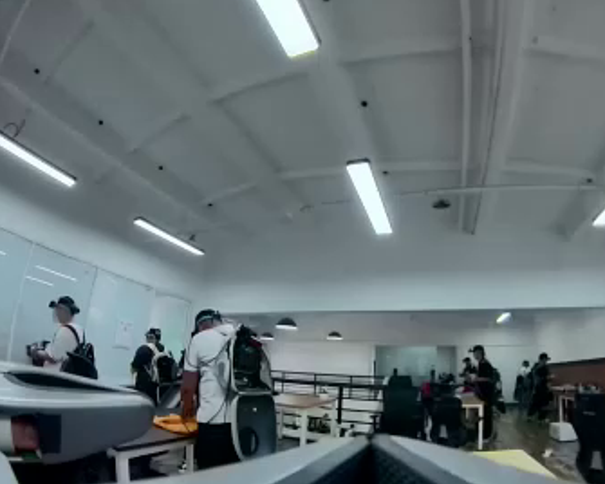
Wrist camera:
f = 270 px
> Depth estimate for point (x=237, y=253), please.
I'd say 5.78 metres.
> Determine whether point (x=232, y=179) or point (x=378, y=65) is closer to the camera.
The nearer one is point (x=378, y=65).
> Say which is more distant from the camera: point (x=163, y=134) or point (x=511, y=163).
Point (x=163, y=134) is farther.
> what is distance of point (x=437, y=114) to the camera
Looks like 2.51 metres.
